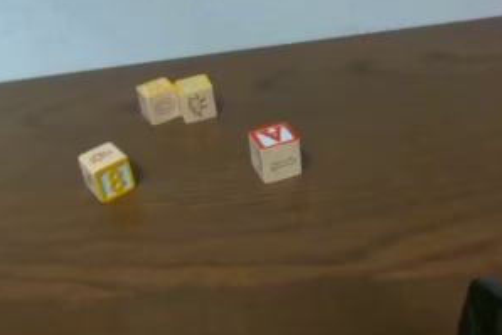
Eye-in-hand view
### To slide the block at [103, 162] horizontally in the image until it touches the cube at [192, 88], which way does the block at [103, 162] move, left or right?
right

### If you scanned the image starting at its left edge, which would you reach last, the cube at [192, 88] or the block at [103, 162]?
the cube

